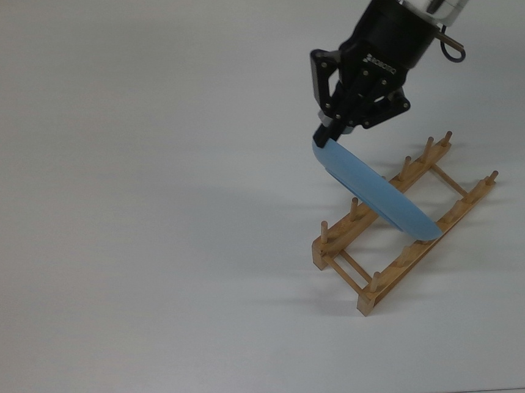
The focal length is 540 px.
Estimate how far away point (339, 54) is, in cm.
54.9
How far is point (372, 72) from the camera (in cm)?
56.4
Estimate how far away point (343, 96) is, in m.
0.57
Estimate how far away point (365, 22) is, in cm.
53.8
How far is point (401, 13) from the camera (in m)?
0.52
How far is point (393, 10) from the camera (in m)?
0.52
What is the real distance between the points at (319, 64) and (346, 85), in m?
0.04
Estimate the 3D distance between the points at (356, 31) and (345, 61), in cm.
3.1
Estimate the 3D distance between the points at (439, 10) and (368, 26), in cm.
7.3
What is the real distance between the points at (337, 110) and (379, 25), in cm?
10.0
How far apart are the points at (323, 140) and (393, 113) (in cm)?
8.4
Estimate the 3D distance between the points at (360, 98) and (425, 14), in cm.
11.5
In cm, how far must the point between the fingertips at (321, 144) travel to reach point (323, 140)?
1.6
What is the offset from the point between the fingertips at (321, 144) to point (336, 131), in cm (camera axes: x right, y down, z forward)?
1.7, -1.3, -1.7
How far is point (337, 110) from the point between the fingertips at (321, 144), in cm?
5.1
